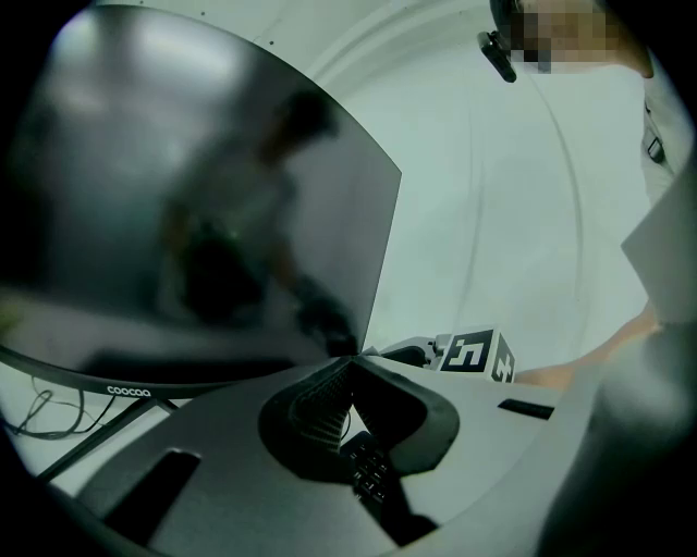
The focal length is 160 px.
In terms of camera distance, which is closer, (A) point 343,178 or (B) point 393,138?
(A) point 343,178

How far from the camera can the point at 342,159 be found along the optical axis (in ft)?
0.58

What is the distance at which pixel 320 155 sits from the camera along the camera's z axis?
0.516ft

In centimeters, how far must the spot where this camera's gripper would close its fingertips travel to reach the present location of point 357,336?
15.9

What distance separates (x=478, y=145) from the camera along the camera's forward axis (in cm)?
38.6

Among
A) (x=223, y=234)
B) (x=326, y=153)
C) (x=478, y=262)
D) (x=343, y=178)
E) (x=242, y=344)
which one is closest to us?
(x=223, y=234)

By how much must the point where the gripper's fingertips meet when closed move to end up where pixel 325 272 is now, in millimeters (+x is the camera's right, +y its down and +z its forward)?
(-38, -59, 84)

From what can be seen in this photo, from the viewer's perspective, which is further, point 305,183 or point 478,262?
point 478,262

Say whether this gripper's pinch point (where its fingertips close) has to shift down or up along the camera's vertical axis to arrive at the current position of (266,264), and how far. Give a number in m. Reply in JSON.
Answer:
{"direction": "up", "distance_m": 0.065}

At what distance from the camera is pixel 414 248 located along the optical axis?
0.51m

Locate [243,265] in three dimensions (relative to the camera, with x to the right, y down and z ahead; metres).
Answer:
(-0.094, -0.010, 0.130)

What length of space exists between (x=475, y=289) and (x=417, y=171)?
1.622ft

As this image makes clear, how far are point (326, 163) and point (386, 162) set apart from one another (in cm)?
12.8

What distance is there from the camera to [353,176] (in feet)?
0.64

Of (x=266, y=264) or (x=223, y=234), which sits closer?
(x=223, y=234)

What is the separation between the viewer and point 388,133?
727 mm

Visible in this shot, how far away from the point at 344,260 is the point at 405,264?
0.36 meters

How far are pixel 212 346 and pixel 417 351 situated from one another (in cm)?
26.2

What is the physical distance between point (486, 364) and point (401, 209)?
0.57 m

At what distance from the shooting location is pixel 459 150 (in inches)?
17.25

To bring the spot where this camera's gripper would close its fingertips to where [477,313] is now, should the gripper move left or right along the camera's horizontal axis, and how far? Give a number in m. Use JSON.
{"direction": "right", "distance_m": 0.310}

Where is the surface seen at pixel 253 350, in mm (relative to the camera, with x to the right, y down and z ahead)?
(-100, 76, 147)

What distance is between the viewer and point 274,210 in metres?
0.14

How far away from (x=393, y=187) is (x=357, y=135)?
0.356 ft

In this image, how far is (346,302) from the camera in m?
0.23

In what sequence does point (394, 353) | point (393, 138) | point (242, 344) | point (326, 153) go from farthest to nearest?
point (393, 138), point (394, 353), point (326, 153), point (242, 344)

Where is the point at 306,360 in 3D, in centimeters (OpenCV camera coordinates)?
(-5.7, 11.0, 19.8)
